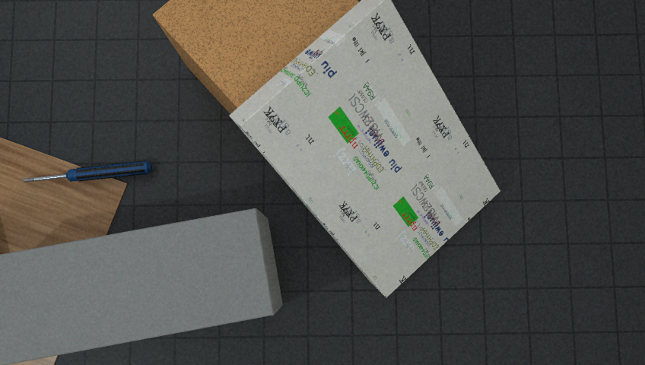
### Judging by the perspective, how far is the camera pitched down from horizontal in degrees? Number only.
83

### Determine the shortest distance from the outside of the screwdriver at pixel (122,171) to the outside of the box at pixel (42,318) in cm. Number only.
5.8

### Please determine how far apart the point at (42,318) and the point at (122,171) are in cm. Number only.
15.5

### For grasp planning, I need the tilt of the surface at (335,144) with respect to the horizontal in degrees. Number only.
38

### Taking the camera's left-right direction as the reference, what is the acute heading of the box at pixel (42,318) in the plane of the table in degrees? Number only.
10

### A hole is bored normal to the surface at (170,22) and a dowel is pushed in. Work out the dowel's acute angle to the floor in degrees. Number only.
90

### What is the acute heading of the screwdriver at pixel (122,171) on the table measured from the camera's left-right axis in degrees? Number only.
6

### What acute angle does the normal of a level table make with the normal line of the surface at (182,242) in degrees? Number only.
0

